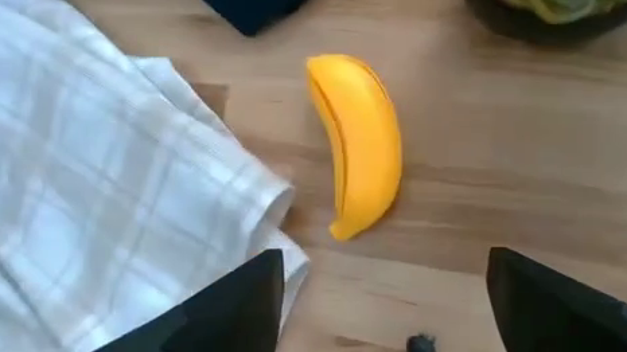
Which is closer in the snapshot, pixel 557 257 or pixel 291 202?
pixel 557 257

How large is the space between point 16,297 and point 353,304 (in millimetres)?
213

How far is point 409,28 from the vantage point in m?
0.24

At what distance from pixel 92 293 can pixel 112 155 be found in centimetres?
8.2

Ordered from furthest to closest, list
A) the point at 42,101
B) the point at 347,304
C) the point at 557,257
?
the point at 42,101 → the point at 347,304 → the point at 557,257

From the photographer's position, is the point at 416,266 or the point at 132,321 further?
the point at 132,321

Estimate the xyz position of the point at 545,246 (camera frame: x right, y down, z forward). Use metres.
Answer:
(0.114, 0.034, 0.203)

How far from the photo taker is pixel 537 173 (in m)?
0.21

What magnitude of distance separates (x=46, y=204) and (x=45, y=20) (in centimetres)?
10.9

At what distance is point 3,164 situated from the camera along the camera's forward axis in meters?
0.29

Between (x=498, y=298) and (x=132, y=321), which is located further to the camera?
(x=132, y=321)

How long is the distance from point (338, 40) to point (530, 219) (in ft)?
0.47

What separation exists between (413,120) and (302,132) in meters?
0.06

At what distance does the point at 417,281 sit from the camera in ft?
0.72

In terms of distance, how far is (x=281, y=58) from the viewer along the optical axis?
26.1 centimetres

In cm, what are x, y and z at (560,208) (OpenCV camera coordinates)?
(12.1, 1.6, 20.3)

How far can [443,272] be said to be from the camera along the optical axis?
0.712 ft

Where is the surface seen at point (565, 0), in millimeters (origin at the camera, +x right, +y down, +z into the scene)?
(87, -61, 145)

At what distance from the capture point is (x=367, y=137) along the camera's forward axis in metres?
0.21

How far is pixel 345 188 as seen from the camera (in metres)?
0.21

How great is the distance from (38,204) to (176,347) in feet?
0.86

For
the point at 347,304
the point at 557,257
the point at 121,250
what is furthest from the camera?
the point at 121,250

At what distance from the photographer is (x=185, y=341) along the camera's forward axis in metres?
0.06
